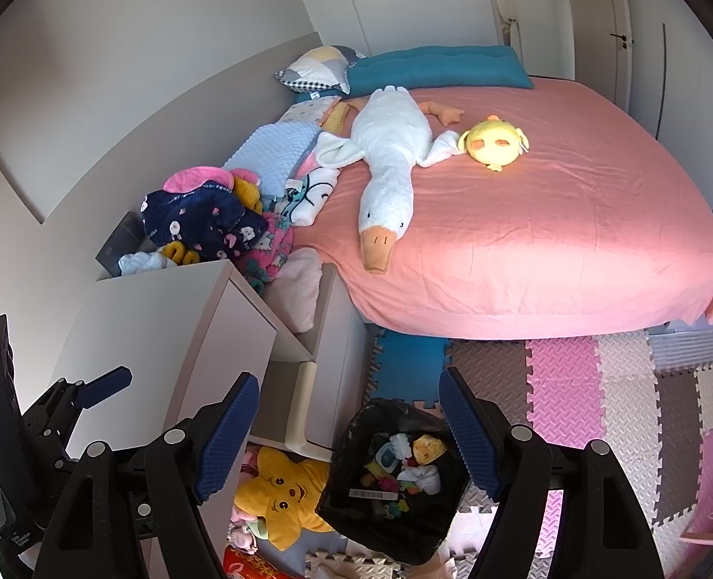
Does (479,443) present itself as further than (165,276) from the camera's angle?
No

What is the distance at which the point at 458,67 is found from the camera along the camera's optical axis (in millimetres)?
1260

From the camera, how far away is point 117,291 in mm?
455

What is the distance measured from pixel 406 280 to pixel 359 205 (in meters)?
0.254

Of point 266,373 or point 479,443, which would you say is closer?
point 479,443

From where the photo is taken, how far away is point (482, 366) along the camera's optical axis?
922 millimetres

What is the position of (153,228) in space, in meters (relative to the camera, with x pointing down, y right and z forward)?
(-0.160, -0.518, 0.626)

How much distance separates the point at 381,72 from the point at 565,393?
5.846ft

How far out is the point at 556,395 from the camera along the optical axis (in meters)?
0.776

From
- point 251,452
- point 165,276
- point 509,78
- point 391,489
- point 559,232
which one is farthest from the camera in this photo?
point 509,78

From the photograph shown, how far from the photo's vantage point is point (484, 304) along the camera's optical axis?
79.1 cm

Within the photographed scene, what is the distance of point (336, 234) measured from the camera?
0.780 meters

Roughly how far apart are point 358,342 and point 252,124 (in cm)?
108.7

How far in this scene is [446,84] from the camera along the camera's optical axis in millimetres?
1347

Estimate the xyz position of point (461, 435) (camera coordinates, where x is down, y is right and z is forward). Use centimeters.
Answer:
(4.9, 3.6, 8.8)

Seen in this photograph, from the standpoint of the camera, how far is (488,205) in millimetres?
724

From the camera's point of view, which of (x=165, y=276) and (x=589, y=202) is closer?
(x=165, y=276)

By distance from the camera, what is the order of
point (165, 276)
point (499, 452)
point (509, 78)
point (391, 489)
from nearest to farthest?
point (499, 452) < point (165, 276) < point (391, 489) < point (509, 78)

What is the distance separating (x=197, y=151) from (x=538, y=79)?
6.468 ft

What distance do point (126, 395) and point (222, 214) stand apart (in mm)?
424

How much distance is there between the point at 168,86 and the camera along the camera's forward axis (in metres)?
0.692

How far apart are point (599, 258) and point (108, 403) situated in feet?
3.499

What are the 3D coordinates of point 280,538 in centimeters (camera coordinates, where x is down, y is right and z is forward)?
(74.7, -22.2, 64.1)
